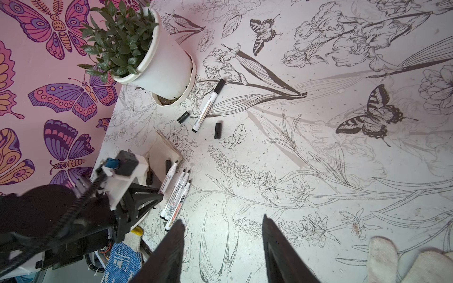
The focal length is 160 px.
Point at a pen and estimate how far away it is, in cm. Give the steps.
Pixel: (220, 84)
Edge pixels: (193, 131), (223, 79)
Size in the image = √((223 − 193)² + (131 − 79)²) = 60 px
Real size ≈ 13.6 cm
Depth = focal length × real size ÷ size in the image = 160 × 13.6 ÷ 60 = 36.3 cm
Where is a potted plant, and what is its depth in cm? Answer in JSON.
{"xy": [136, 49], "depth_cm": 32.7}
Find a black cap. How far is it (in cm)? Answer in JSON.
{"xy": [186, 114], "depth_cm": 41.7}
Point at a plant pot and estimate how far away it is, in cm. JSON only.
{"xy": [164, 70], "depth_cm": 35.9}
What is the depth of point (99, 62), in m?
0.338
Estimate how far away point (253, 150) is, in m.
0.321
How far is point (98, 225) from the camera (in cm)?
25.7
